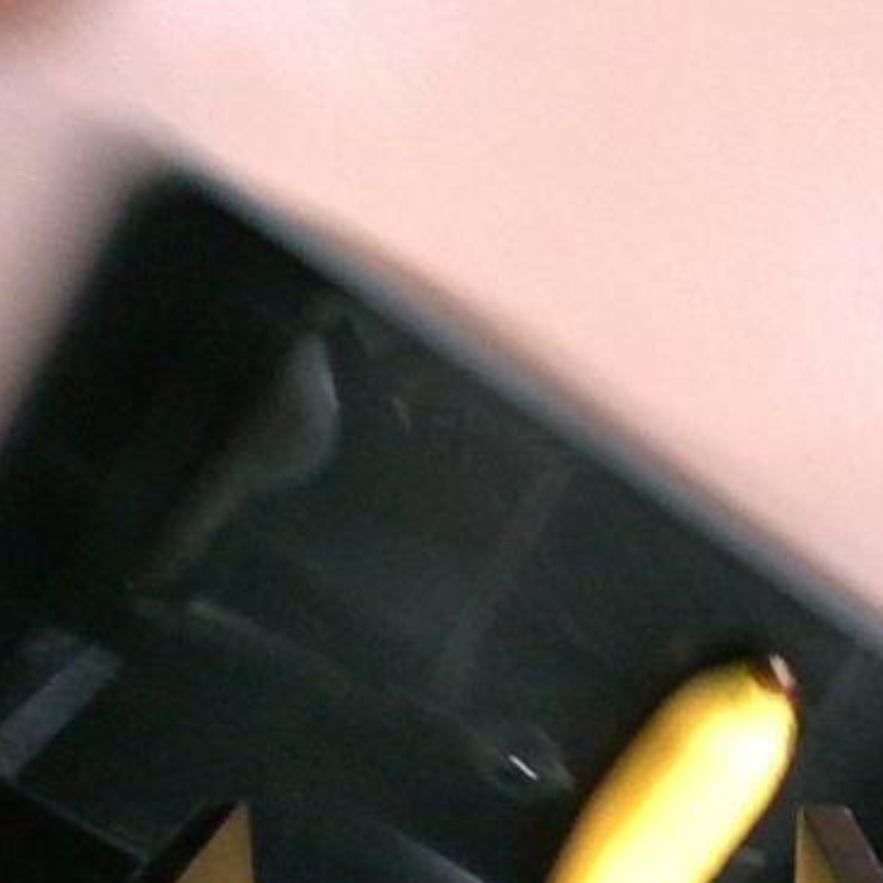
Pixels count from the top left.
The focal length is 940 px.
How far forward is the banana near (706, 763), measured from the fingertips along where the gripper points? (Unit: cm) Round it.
10 cm

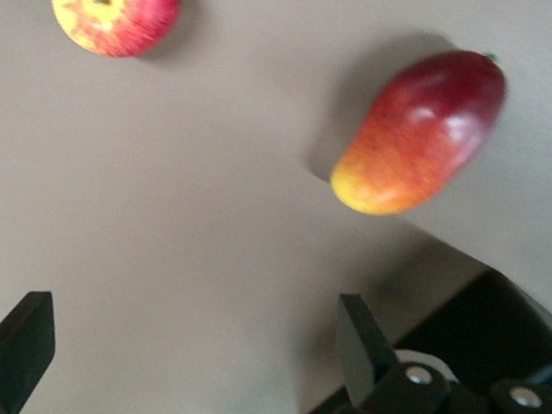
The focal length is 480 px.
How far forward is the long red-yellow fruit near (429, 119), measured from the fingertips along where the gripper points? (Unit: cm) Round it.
12 cm

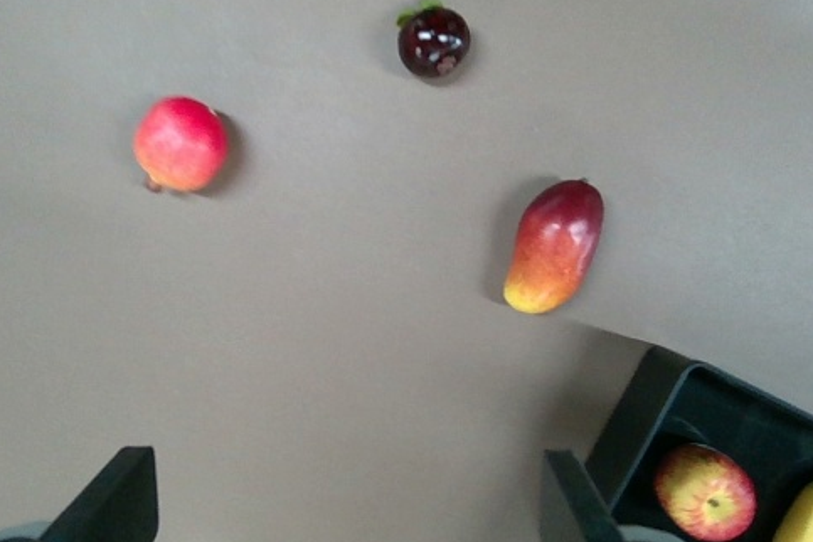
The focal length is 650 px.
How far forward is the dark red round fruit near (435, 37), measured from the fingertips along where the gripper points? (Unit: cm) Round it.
39 cm

